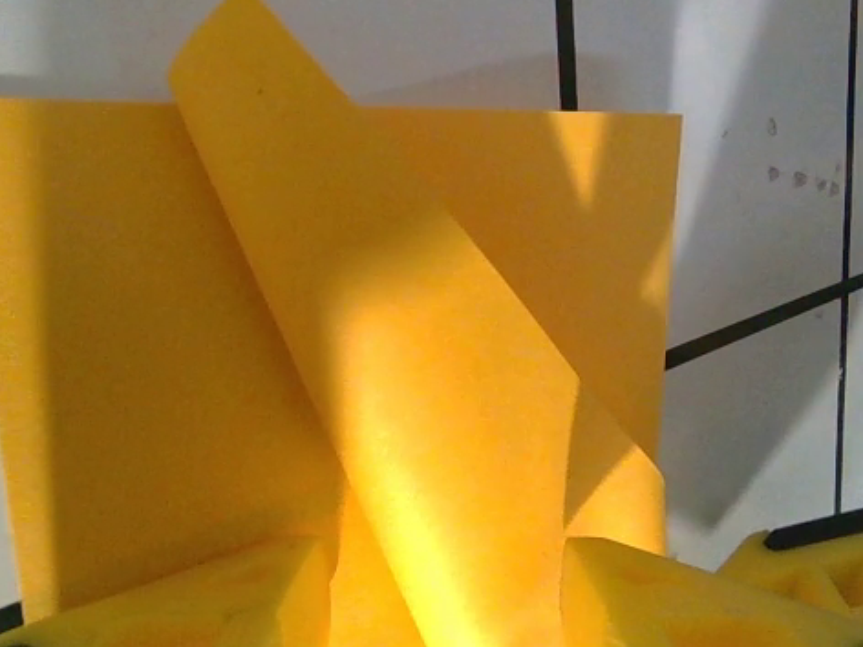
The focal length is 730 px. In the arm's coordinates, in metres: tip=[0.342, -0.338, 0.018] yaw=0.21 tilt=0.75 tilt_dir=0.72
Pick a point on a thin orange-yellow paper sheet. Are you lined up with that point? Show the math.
Thin orange-yellow paper sheet: pixel (421, 377)
Where the gripper would land if lowered vertically: (439, 570)
Error right in the picture ≈ -0.004 m
Error up in the picture ≈ 0.028 m
Picture right, in the arm's axes = (cos(yaw), sin(yaw)) = (cos(0.21), sin(0.21)) = (0.978, 0.208)
Picture up, in the arm's axes = (-sin(yaw), cos(yaw)) = (-0.208, 0.978)
Move = error right × picture right + error up × picture up = -0.004 × (0.978, 0.208) + 0.028 × (-0.208, 0.978) = (-0.010, 0.027) m
Target = tip + move = (0.342, -0.338) + (-0.010, 0.027) = (0.332, -0.311) m
Distance to move = √((-0.010)² + 0.027²) = 0.029 m
Lined up (within 0.02 m)? 0.029 ≥ 0.02, so no
